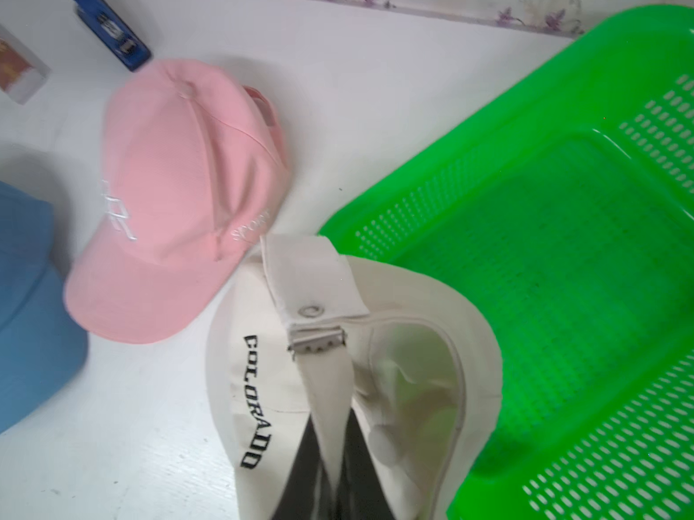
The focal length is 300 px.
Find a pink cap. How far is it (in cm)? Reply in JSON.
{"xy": [195, 168], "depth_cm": 24.6}
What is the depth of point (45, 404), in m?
0.307
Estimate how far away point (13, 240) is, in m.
0.288
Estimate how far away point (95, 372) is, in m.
0.309
